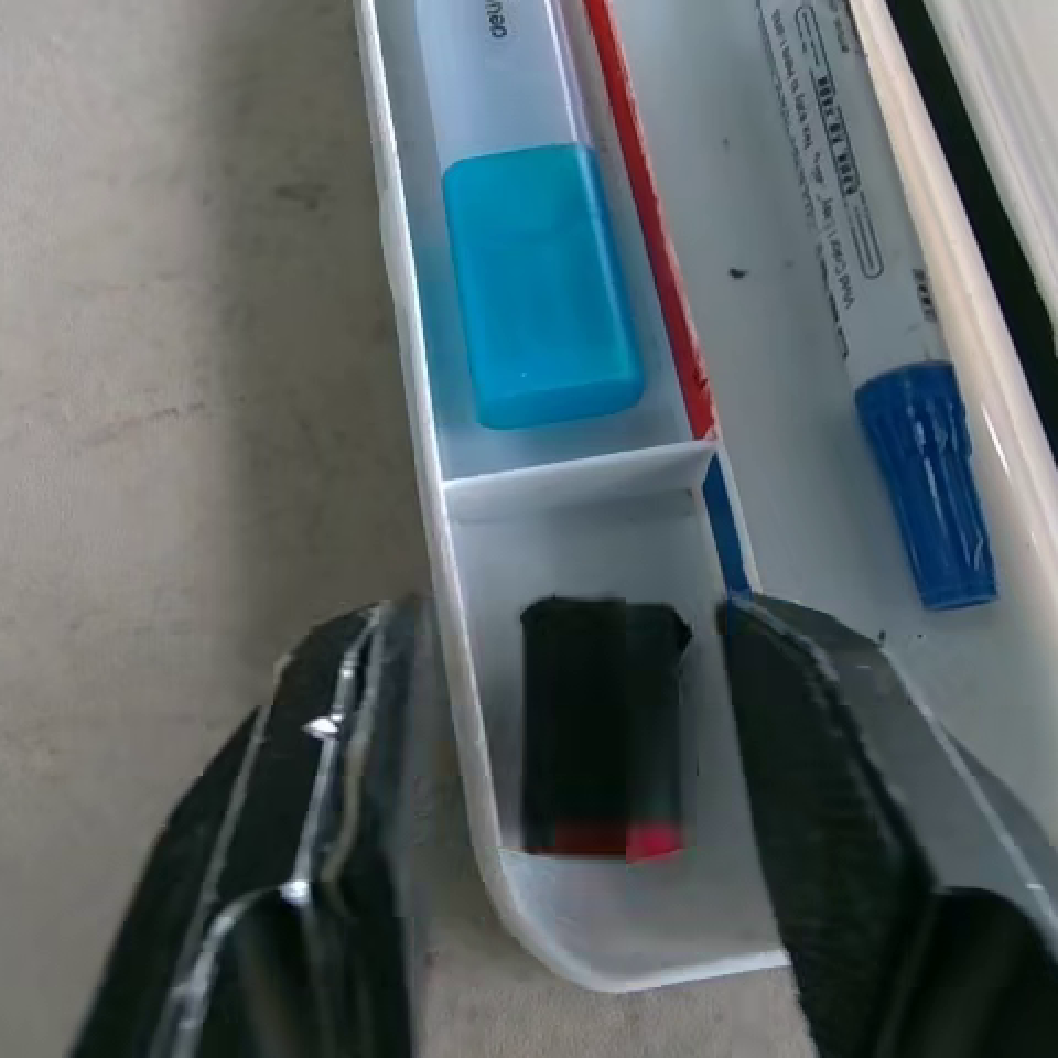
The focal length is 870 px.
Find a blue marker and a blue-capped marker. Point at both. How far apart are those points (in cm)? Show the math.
Blue marker: at (545, 309), depth ≈ 11.7 cm
Blue-capped marker: at (849, 181), depth ≈ 12.5 cm
Gap across the image ≈ 5.0 cm
Depth gap = 12.5 − 11.7 = 0.8 cm
Total distance = √(gap across the image² + depth gap²) = √(5.0² + 0.8²) = 5.1 cm
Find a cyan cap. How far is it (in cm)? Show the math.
Location: (909, 406)
Edge pixels: (899, 368), (967, 606)
Apparent span = √((967 − 899)² + (606 − 368)²) = 248 px
True span ≈ 3.1 cm
Depth = focal length × true span / apparent span = 870 × 3.1 / 248 = 10.9 cm
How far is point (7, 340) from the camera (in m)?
0.14
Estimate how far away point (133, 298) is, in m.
0.14
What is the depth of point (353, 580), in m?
0.12
